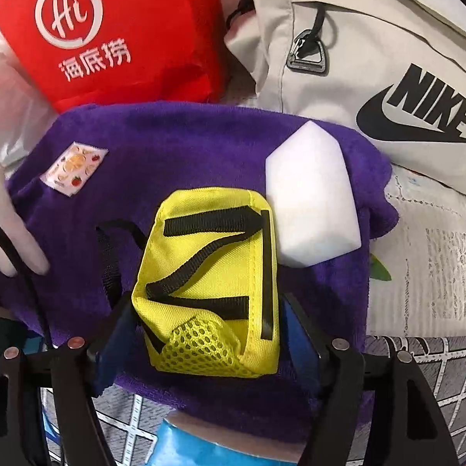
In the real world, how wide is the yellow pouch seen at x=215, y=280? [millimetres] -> 69 mm
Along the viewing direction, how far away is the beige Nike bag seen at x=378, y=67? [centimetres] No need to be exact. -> 11 cm
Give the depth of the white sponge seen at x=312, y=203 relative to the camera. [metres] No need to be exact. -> 0.11 m
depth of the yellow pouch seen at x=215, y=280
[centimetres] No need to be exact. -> 11 cm
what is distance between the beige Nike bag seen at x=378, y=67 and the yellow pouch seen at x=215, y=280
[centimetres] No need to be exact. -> 19 cm
